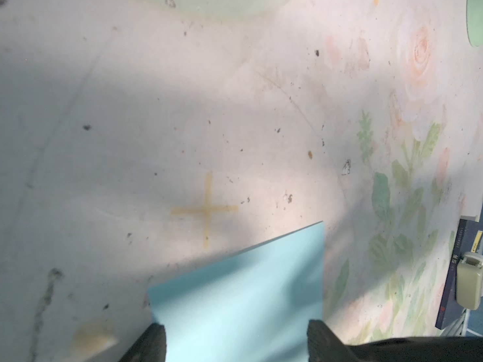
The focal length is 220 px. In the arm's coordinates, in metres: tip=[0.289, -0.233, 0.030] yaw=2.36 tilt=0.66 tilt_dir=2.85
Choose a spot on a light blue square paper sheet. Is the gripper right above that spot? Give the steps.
Light blue square paper sheet: at (235, 312)
Where the gripper would land: (214, 301)
Offset right in the picture ≈ 0.013 m
Offset up in the picture ≈ -0.010 m
Picture right, in the arm's axes = (cos(yaw), sin(yaw)) = (cos(2.36), sin(2.36)) = (-0.710, 0.704)
Picture up, in the arm's axes = (-sin(yaw), cos(yaw)) = (-0.704, -0.710)
Move = offset right × picture right + offset up × picture up = 0.013 × (-0.710, 0.704) + (-0.010) × (-0.704, -0.710) = (-0.002, 0.016) m
New position = tip + move = (0.289, -0.233) + (-0.002, 0.016) = (0.287, -0.217) m
Length of the move = √((-0.002)² + 0.016²) = 0.016 m
Lined up (within 0.02 m)? 0.016 < 0.02, so yes
